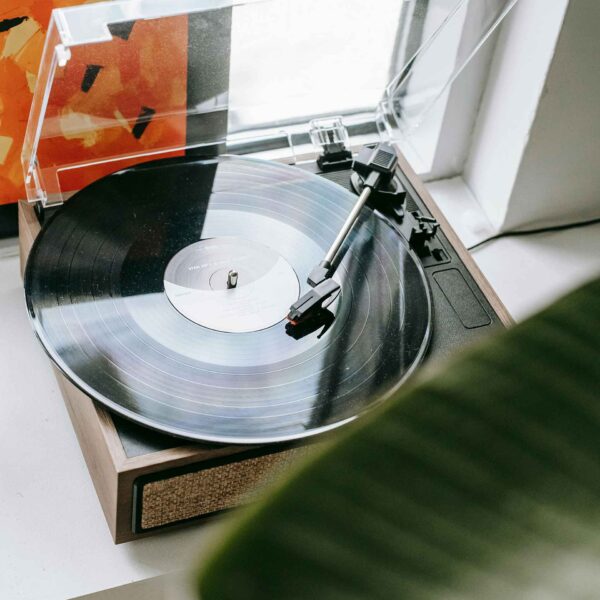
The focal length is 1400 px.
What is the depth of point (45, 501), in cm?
104.7
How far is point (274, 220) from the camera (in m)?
1.093
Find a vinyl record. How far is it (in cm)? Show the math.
Location: (214, 331)
Edges: (28, 271), (427, 331)
Apparent span = sqrt((427 - 28)**2 + (331 - 271)**2) = 403 px
True span ~ 29.5 cm
Depth = focal length * true span / apparent span = 1400 * 29.5 / 403 = 102.5 cm
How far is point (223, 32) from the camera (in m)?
1.058
